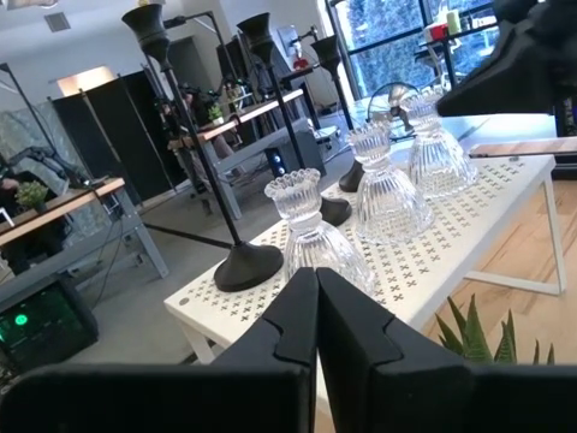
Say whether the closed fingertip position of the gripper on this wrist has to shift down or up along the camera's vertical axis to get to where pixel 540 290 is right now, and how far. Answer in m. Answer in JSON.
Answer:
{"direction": "down", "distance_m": 0.066}

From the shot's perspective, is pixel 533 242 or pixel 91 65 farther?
pixel 91 65

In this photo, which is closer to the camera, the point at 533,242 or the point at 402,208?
the point at 402,208

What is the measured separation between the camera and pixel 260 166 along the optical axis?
13.458ft

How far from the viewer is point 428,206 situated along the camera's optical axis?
361 millimetres

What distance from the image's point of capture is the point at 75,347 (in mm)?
2416

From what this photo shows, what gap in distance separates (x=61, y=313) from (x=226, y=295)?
2476mm

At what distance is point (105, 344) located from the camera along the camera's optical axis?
2.365 metres

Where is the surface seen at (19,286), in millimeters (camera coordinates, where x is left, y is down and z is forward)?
(1707, 447, 2417)

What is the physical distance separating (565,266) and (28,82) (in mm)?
5395

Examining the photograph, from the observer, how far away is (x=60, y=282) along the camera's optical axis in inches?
93.58

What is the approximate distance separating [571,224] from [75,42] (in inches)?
215.15

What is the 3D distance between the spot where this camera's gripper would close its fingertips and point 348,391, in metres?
0.039

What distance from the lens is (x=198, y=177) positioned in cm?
394.1

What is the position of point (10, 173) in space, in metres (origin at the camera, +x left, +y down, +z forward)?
(1.964, -0.301, 2.692)

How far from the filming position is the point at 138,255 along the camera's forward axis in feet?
10.861

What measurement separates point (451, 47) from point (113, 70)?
13.224 ft

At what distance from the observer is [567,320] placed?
0.410 m

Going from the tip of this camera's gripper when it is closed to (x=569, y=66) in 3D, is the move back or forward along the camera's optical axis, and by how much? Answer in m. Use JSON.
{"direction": "forward", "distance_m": 0.140}

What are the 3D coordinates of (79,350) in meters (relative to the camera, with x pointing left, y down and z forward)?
(1.325, 0.852, 2.422)

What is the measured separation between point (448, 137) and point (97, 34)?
215.82 inches

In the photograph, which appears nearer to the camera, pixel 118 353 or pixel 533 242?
pixel 533 242

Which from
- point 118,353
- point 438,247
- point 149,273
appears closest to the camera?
point 438,247

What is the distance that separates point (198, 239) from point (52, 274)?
1.259 metres

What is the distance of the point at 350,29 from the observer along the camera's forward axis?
15.581 feet

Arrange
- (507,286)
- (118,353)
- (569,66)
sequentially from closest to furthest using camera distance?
(569,66)
(507,286)
(118,353)

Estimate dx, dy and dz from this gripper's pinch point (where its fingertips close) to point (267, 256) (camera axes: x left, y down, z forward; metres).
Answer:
(0.028, 0.018, 0.262)
